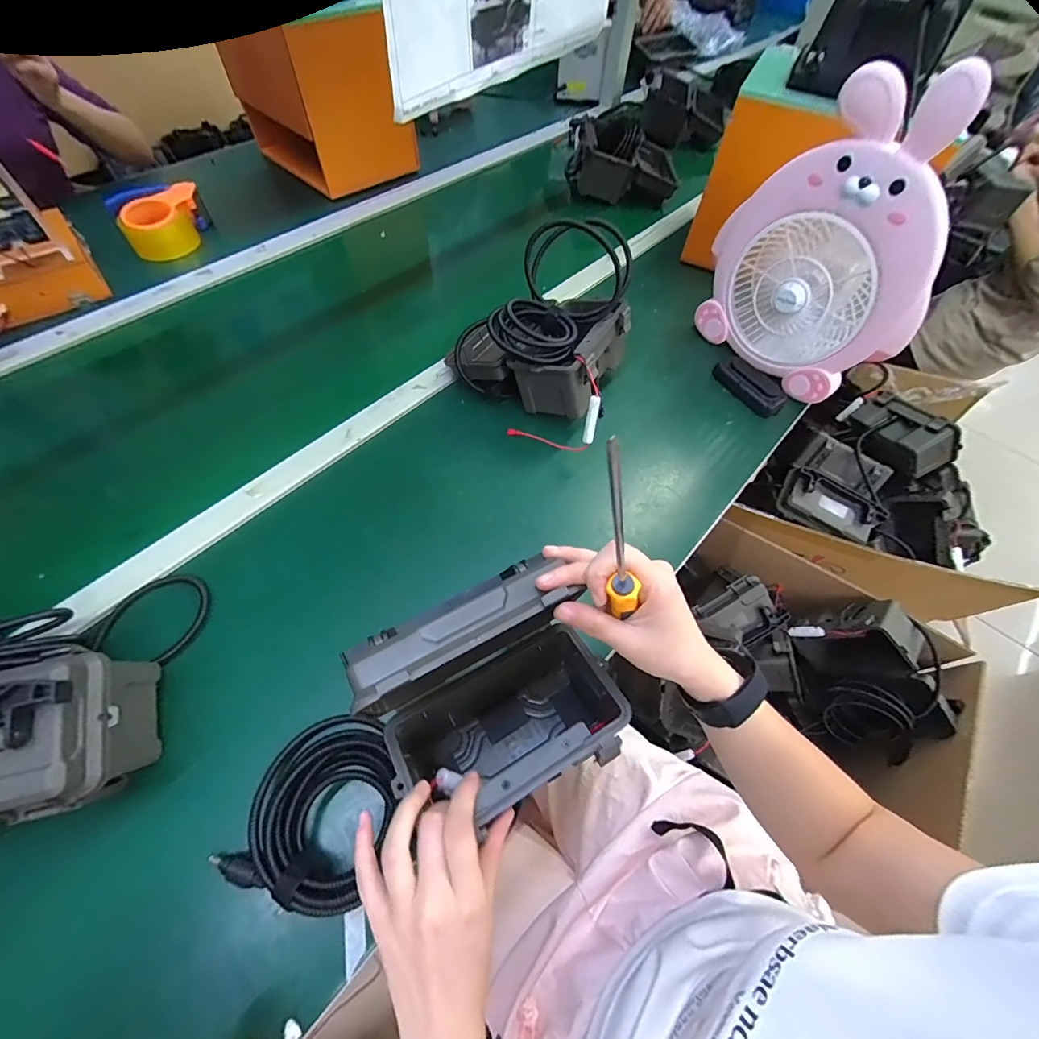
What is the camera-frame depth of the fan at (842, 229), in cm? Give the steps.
Opposite edges: (973, 57), (762, 372)
Physical span parallel to the image plane ≈ 49.3 cm
Span in pixels = √((973 − 762)² + (372 − 57)²) = 379 px
Focal length ≈ 450 px
Distance from the camera = focal length × physical span / span in pixels = 450 × 49.3 / 379 = 58.5 cm
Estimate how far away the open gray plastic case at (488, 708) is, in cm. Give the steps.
Opposite edges: (352, 709), (580, 593)
Physical span parallel to the image plane ≈ 19.7 cm
Span in pixels = √((580 − 352)² + (709 − 593)²) = 256 px
Distance from the camera = focal length × physical span / span in pixels = 450 × 19.7 / 256 = 34.6 cm
